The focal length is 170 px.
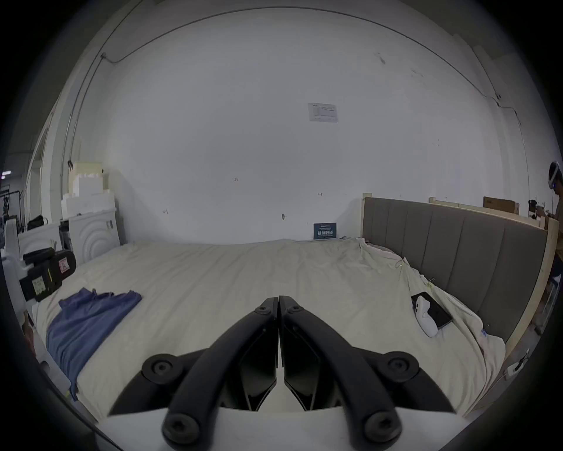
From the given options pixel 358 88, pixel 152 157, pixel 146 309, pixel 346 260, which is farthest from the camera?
pixel 152 157

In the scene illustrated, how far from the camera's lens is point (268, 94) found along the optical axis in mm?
1004

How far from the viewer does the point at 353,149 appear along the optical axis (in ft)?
3.59

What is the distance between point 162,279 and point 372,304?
816 millimetres

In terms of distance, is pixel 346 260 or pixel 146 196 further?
pixel 146 196

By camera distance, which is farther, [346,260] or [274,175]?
[274,175]

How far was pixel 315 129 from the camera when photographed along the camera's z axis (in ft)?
3.50

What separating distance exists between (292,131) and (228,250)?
3.028 ft

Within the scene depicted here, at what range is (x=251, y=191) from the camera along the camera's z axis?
1.15m

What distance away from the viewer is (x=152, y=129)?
1.02 m

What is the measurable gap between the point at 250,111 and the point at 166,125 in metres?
0.74

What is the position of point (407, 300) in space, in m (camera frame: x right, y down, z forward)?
(0.394, 0.235, 0.391)

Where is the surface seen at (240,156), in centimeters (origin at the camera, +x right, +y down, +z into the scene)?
(-29.2, -49.4, 110.2)

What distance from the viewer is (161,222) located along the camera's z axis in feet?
3.87

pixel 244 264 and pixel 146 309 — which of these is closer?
pixel 146 309

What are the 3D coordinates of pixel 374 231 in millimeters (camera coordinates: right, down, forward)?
(567, 33, 929)

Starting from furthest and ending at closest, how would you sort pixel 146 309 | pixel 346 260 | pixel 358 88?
pixel 358 88 → pixel 346 260 → pixel 146 309

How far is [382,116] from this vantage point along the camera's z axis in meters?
1.02

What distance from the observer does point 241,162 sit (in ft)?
3.65

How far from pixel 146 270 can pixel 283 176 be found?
1.03 meters

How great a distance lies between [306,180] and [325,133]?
38.9cm

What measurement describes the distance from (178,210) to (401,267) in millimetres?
1489

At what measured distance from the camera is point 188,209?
1.17m
